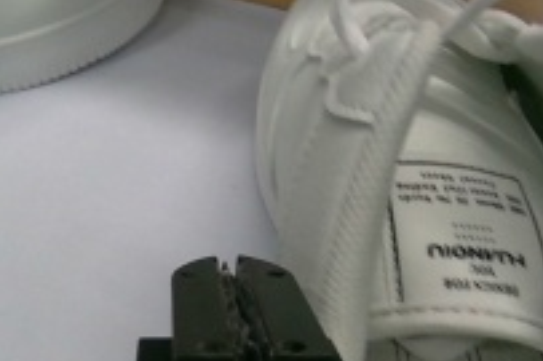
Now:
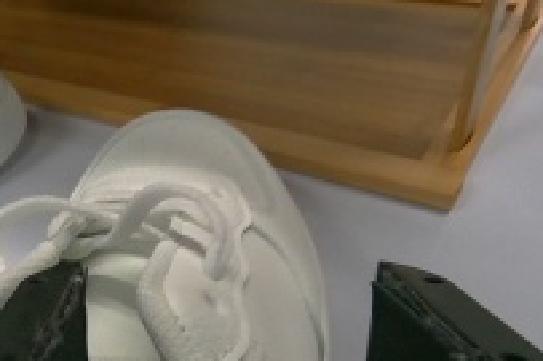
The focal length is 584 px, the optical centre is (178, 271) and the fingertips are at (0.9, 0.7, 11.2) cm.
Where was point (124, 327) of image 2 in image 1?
[444, 132]
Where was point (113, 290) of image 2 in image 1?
[430, 104]
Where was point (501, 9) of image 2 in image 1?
out of view
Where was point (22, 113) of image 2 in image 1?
out of view
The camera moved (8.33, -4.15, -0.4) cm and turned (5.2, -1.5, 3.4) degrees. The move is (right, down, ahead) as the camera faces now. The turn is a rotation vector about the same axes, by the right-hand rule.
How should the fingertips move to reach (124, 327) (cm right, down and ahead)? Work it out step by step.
In image 1: (444, 132)
Lens distortion: small
Without the rotation = (444, 132) rotated by (-5.2, 1.5, -3.4) degrees = (450, 170)
Parallax in x = 450 − 124 = 326 px
Pixels from centre = 450 − 178 = 272 px
Depth = (focal length × move right − pixels from centre × move ahead) ÷ parallax = (584 × 8.33 − 272 × (-0.4)) ÷ 326 = (4864.72 − (-108.8)) ÷ 326 = 4973.52 ÷ 326 = 15.3 cm
Right of the camera = (x − centre x) × depth ÷ focal length = (124 − 178) × 15.3 ÷ 584 = -1.4 cm
Down from the camera = (y − centre y) × depth ÷ focal length = (327 − 271) × 15.3 ÷ 584 = 1.5 cm
From the fingertips = (right, down, depth) − fingertips = (-1.4, 1.5, 15.3) − (0.9, 0.7, 11.2) = (-2.3, 0.8, 4.1) cm
Is that point where the fingertips would close? no
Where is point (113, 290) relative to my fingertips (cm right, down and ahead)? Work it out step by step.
In image 1: (430, 104)
Lens distortion: small
Without the rotation = (430, 104) rotated by (-5.2, 1.5, -3.4) degrees = (434, 144)
Parallax in x = 434 − 113 = 321 px
Pixels from centre = 434 − 178 = 256 px
Depth = (focal length × move right − pixels from centre × move ahead) ÷ parallax = (584 × 8.33 − 256 × (-0.4)) ÷ 321 = (4864.72 − (-102.4)) ÷ 321 = 4967.12 ÷ 321 = 15.5 cm
Right of the camera = (x − centre x) × depth ÷ focal length = (113 − 178) × 15.5 ÷ 584 = -1.7 cm
Down from the camera = (y − centre y) × depth ÷ focal length = (290 − 271) × 15.5 ÷ 584 = 0.5 cm
From the fingertips = (right, down, depth) − fingertips = (-1.7, 0.5, 15.5) − (0.9, 0.7, 11.2) = (-2.6, -0.2, 4.3) cm
Is that point where the fingertips would close? no
